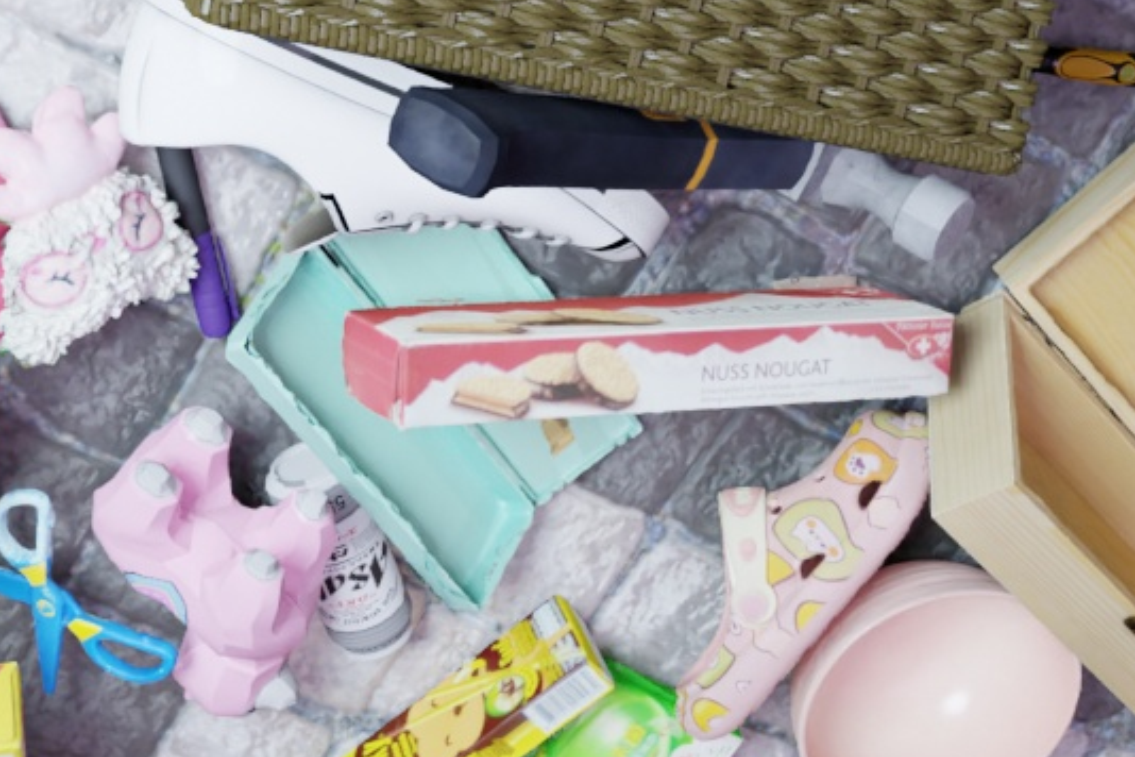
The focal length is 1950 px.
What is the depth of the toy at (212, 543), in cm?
89.3
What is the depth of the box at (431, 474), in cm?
90.0
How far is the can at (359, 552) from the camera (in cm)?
92.6
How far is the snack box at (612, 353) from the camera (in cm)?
86.7
